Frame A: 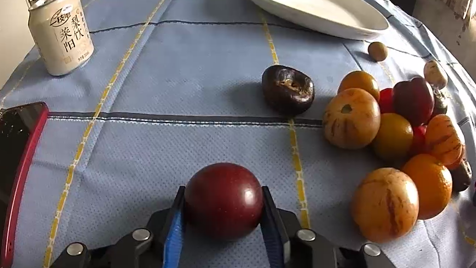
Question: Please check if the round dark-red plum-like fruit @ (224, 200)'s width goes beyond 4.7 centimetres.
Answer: nope

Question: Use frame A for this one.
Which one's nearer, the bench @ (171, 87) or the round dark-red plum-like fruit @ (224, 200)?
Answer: the round dark-red plum-like fruit

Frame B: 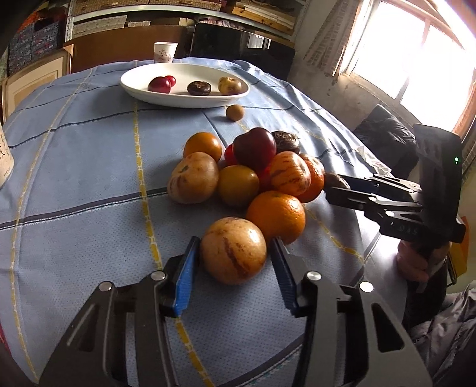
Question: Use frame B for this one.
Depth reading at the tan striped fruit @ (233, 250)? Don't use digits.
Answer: ten centimetres

